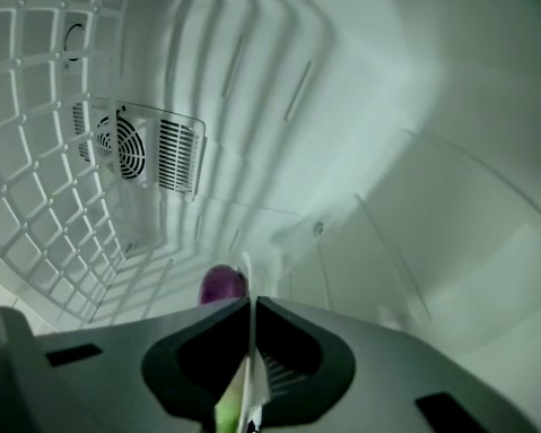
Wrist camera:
1. distance from camera to point column 212, row 237?
1) 6.1 cm
2) 12.6 cm
3) 26.1 cm
3)
2. What is the distance between the camera and the fan vent at column 140, row 147?
1) 15.4 cm
2) 27.0 cm
3) 47.5 cm
1)
3. Out of point column 354, row 286 and point column 132, row 179, which is closer in?
1) point column 354, row 286
2) point column 132, row 179
1)
